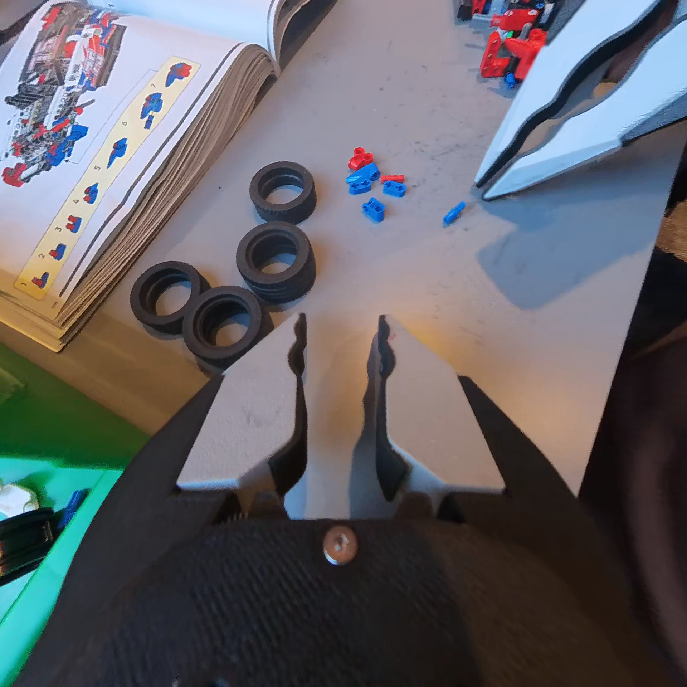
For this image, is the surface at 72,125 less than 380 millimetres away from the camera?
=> Yep
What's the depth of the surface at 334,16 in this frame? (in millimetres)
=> The camera is 266 millimetres from the surface at 334,16.
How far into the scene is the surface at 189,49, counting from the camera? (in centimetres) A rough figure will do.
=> I'd say 20 centimetres.
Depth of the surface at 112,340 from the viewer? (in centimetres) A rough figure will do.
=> 17 centimetres or so.
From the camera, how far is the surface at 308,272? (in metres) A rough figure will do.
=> The camera is 0.16 metres from the surface at 308,272.
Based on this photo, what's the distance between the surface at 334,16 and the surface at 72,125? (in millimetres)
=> They're about 243 millimetres apart.
